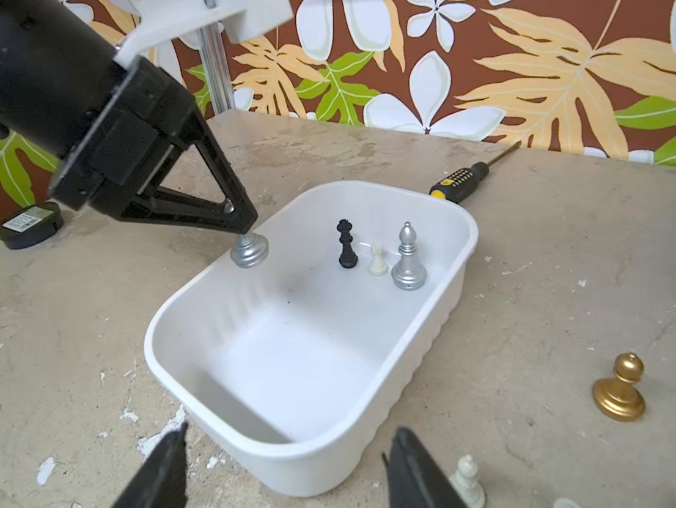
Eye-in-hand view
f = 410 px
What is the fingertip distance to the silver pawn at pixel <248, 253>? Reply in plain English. The fingertips are 169 mm from the silver pawn at pixel <248, 253>.
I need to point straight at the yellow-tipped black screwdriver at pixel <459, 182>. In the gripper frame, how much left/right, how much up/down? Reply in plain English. The in-plane displacement from the gripper axis to the yellow-tipped black screwdriver at pixel <459, 182> amounts to 183 mm to the right and 78 mm down.
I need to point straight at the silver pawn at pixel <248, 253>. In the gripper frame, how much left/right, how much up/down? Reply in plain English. Aligning the claw with the silver pawn at pixel <248, 253> in gripper coordinates takes 25 mm to the left and 47 mm down.
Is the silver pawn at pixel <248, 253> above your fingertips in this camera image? Yes.
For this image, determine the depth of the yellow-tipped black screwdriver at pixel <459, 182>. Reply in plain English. Roughly 441 mm.
